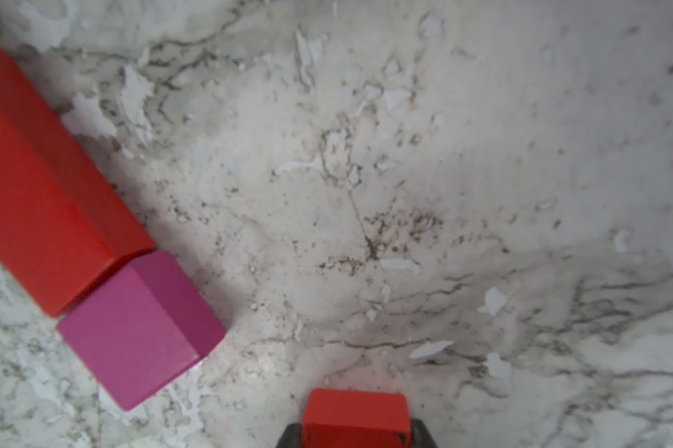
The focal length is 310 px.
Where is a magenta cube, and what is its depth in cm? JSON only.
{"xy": [142, 328], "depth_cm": 7.8}
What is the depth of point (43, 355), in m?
0.101
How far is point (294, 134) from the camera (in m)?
0.080
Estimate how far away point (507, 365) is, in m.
0.090
